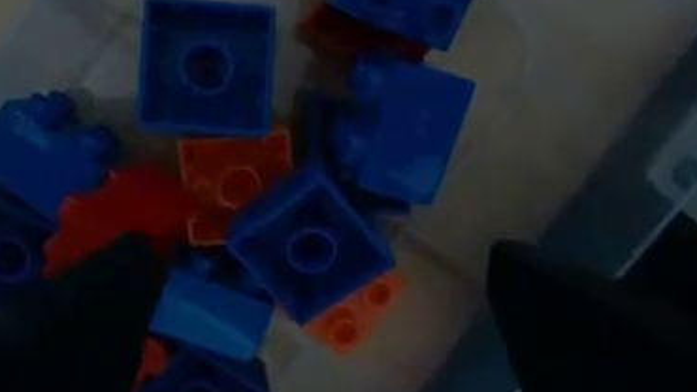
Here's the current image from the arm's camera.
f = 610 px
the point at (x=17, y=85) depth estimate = 179 mm.
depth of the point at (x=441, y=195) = 219 mm.
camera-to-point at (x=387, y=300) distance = 196 mm.
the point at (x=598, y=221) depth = 199 mm.
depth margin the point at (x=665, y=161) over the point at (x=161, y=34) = 67 mm.
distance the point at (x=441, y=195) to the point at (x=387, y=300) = 45 mm.
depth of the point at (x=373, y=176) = 145 mm.
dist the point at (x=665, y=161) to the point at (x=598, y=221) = 35 mm.
